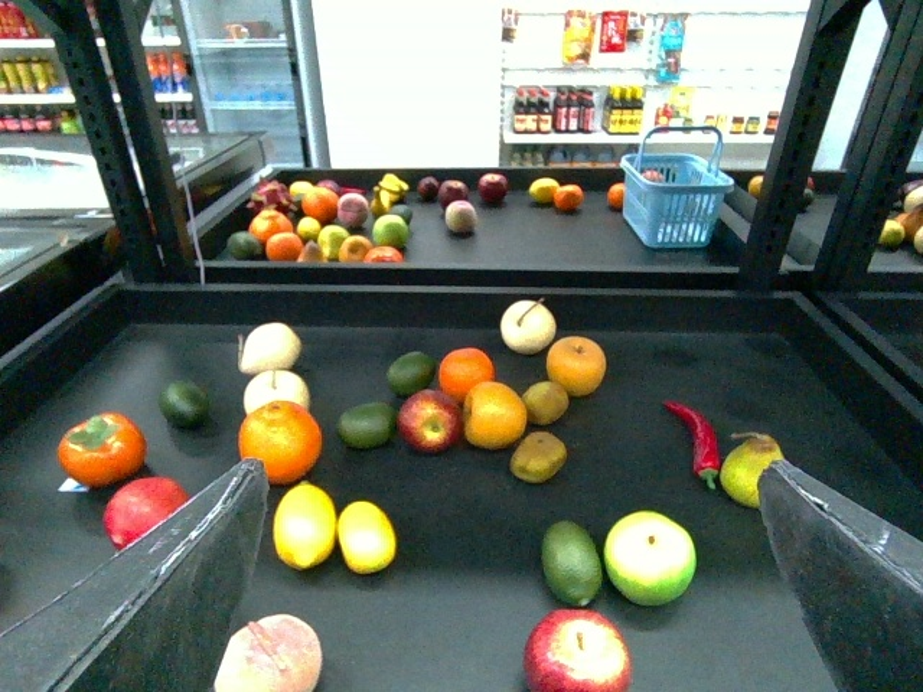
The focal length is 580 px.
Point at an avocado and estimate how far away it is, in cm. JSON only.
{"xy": [573, 560], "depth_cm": 56.1}
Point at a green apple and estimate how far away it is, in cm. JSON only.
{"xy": [649, 557], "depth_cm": 54.9}
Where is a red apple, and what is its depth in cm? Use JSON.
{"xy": [577, 653], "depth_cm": 46.3}
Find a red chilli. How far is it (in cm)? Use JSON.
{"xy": [704, 444], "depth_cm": 73.7}
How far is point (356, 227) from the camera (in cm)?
158.8
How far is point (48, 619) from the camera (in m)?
0.064
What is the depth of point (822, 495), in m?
0.089
